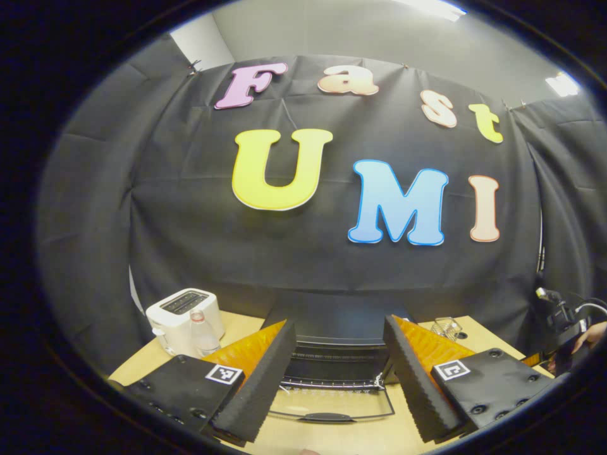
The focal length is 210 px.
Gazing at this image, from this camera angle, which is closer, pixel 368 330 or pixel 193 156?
pixel 368 330

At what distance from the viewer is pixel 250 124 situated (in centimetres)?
66.2

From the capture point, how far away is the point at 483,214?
0.570 meters

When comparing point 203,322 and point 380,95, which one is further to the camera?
point 380,95

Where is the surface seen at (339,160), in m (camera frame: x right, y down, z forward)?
(0.116, -0.258, 0.637)

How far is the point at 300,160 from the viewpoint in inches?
25.21

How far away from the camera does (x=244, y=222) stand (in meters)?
0.665

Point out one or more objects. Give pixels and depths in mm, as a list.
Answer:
- black electric oven [333, 316]: 413 mm
- white toaster [184, 313]: 413 mm
- plastic bottle [202, 334]: 346 mm

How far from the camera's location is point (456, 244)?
0.594m

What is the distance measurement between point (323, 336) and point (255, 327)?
15.58 inches

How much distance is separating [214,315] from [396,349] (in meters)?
0.571

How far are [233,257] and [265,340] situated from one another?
1.996 ft

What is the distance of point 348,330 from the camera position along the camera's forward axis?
35.2 cm

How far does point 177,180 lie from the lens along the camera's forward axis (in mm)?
666

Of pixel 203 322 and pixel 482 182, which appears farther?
pixel 482 182

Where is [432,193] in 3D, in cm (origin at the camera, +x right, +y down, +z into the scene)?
(44.9, -14.1, 60.0)

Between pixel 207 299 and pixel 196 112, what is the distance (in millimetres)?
849

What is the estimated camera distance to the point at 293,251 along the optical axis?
660mm
